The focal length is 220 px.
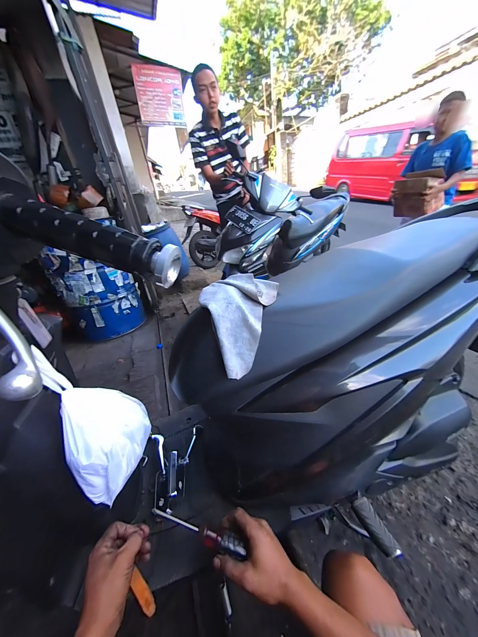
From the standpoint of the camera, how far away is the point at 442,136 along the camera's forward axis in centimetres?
146.5

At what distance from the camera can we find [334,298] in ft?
1.343

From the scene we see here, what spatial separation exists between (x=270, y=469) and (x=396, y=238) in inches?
23.68

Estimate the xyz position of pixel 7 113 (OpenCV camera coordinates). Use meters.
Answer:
(-1.510, -1.338, 1.447)

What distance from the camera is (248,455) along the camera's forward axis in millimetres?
443

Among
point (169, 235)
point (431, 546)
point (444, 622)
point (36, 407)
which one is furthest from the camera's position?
point (169, 235)

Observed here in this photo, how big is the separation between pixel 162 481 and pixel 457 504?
0.925 metres

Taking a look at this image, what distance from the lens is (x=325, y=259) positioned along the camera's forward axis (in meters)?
0.479

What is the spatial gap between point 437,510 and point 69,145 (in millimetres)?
2805

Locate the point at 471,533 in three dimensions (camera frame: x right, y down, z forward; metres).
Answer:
(0.686, 0.636, 0.653)

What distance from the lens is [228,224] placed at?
1475 millimetres

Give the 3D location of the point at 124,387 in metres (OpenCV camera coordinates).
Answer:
(-0.635, 0.383, 1.224)

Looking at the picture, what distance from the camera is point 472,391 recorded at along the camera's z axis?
1040 mm

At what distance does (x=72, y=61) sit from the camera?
1303 mm

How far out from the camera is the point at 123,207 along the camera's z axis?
5.399ft

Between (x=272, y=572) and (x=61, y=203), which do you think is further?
(x=61, y=203)

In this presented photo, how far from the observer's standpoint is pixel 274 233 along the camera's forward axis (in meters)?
1.401

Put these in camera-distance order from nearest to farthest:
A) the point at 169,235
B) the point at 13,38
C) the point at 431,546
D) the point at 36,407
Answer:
the point at 36,407
the point at 431,546
the point at 13,38
the point at 169,235

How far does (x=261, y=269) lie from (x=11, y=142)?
1.888m

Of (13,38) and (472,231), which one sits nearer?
(472,231)

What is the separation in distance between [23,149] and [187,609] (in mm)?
2442

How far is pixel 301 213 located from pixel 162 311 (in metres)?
1.504
